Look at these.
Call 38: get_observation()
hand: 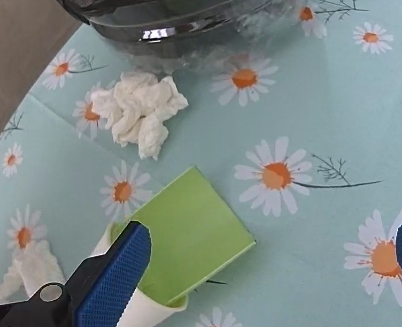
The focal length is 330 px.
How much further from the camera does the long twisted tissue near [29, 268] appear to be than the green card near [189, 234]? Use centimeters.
6.4 centimeters

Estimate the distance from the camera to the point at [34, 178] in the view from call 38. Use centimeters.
32.5 centimeters

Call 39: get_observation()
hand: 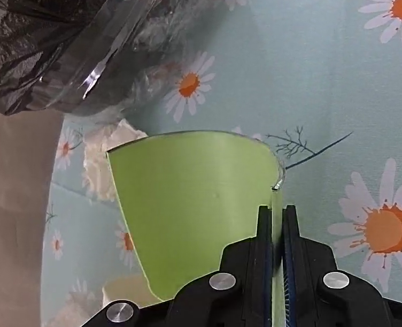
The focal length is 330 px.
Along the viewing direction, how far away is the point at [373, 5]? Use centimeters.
17.1 centimeters

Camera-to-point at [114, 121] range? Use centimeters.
30.2 centimeters

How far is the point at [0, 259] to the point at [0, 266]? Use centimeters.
1.6 centimeters

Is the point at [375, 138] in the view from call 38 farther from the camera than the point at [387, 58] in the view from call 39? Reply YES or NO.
YES

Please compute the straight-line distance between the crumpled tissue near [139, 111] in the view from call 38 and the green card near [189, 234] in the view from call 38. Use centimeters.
11.4 centimeters

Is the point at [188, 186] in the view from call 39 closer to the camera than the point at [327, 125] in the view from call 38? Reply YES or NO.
YES

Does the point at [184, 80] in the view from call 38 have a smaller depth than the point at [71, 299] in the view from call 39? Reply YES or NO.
YES

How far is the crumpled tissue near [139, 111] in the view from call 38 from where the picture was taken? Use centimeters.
27.4 centimeters

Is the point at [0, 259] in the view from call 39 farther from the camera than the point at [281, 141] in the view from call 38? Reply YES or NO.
YES

